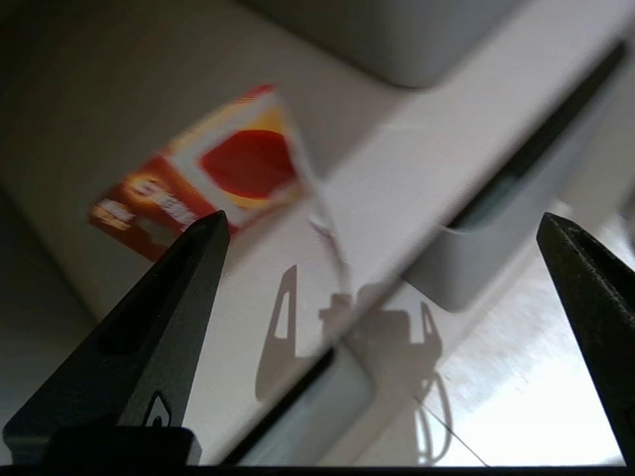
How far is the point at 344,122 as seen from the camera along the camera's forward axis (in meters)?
0.29

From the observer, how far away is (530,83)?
0.28 metres

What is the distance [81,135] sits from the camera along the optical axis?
346 mm

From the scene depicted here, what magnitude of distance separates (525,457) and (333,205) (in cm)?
50.3

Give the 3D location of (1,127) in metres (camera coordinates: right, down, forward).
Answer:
(-0.256, -0.089, 0.369)

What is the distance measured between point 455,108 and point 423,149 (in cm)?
3.8

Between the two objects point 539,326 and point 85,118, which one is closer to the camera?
point 85,118

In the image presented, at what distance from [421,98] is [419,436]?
1.587 ft

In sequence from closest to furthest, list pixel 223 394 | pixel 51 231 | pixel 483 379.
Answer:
pixel 223 394 → pixel 51 231 → pixel 483 379

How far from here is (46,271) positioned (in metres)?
0.30

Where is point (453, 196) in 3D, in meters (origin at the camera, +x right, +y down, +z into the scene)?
(0.082, -0.025, 0.256)

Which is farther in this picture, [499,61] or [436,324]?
[436,324]

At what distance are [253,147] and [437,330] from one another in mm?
510

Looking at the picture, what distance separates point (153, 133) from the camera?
33.0cm

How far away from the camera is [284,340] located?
23.9 cm

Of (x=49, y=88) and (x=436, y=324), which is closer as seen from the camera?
(x=49, y=88)

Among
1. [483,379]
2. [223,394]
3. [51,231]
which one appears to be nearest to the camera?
[223,394]

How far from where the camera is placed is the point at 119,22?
16.01 inches

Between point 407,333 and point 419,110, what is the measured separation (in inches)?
17.04

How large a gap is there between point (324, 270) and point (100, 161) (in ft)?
0.64

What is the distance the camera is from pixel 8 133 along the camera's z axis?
1.195 ft

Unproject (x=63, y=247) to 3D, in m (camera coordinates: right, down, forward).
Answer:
(-0.170, 0.006, 0.302)

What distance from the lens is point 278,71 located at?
1.070 feet
